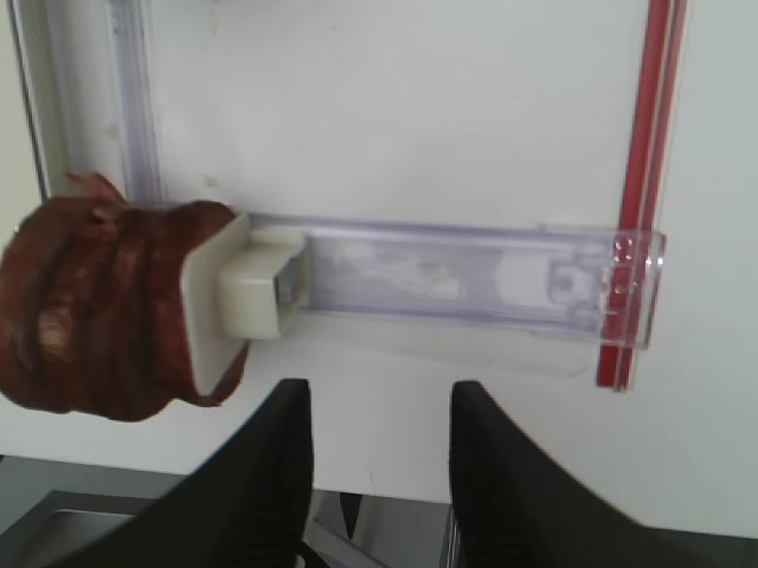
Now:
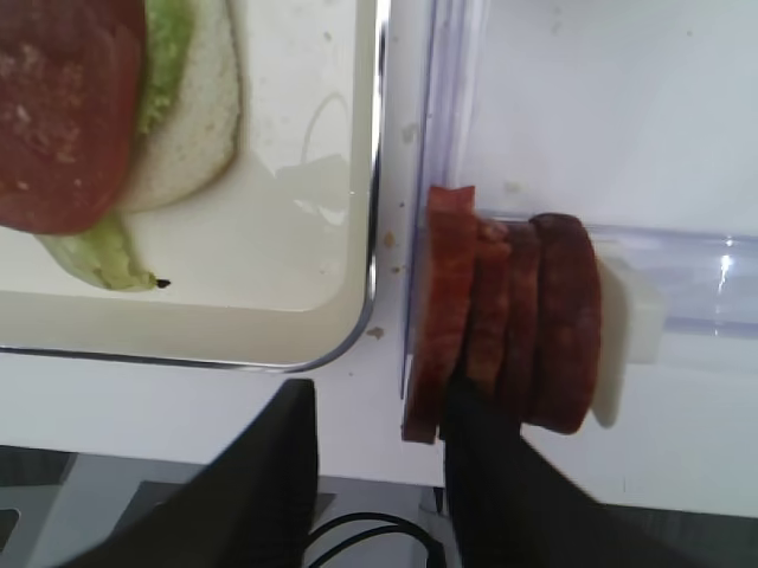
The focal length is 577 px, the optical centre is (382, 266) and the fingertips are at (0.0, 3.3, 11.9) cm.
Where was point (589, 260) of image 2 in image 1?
[193, 239]
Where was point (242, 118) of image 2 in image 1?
out of view
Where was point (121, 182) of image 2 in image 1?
out of view
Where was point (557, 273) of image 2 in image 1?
[160, 251]
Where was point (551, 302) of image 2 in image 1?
[150, 277]
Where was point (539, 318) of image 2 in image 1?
[139, 293]
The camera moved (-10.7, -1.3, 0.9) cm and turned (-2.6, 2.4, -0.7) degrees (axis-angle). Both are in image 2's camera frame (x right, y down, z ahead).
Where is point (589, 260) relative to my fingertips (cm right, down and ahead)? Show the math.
In image 1: (193, 239)
Lens distortion: small
Corrected for the turn = (193, 239) rotated by (2.6, -2.4, 0.7) degrees = (166, 210)
Disparity in x = 166 − 589 = -423 px
Pixels from centre = 166 − 382 = -216 px
Depth = (focal length × move right − pixels from centre × move ahead) ÷ disparity = (577 × (-10.7) − (-216) × 0.9) ÷ (-423) = (-6173.9 − (-194.4)) ÷ (-423) = -5979.5 ÷ (-423) = 14.1 cm
Right of the camera = (x − centre x) × depth ÷ focal length = (589 − 382) × 14.1 ÷ 577 = 5.1 cm
Down from the camera = (y − centre y) × depth ÷ focal length = (260 − 266) × 14.1 ÷ 577 = -0.1 cm
From the fingertips = (right, down, depth) − fingertips = (5.1, -0.1, 14.1) − (0.0, 3.3, 11.9) = (5.1, -3.4, 2.2) cm
Is that point where the fingertips would close? no
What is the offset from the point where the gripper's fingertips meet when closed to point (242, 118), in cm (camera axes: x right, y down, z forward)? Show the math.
In image 1: out of view, so can't triangulate
Depth by eye ≈ 18.0 cm
Right of the camera = (x − centre x) × depth ÷ focal length = (242 − 382) × 18.0 ÷ 577 = -4.4 cm
Down from the camera = (y − centre y) × depth ÷ focal length = (118 − 266) × 18.0 ÷ 577 = -4.6 cm
From the fingertips = (right, down, depth) − fingertips = (-4.4, -4.6, 18.0) − (0.0, 3.3, 11.9) = (-4.4, -7.9, 6.1) cm
Is that point where the fingertips would close? no
